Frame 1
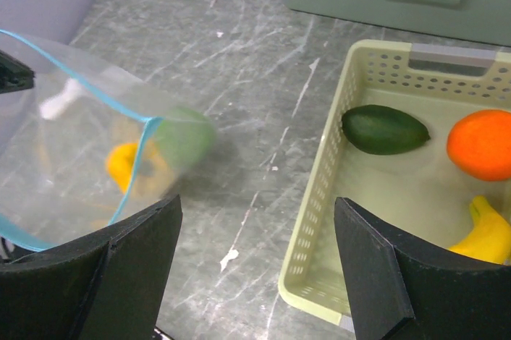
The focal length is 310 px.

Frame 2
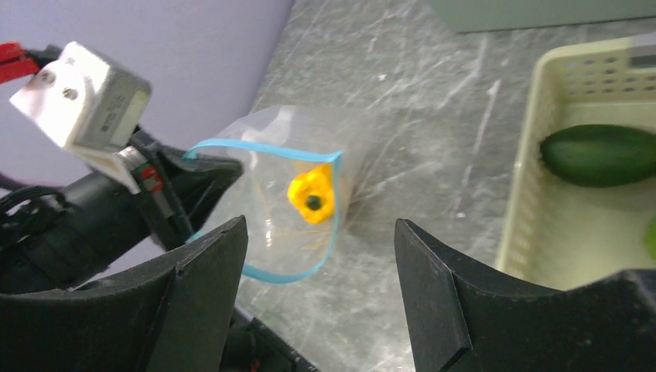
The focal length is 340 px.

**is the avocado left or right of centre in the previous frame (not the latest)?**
right

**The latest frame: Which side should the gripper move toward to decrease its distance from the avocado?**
right

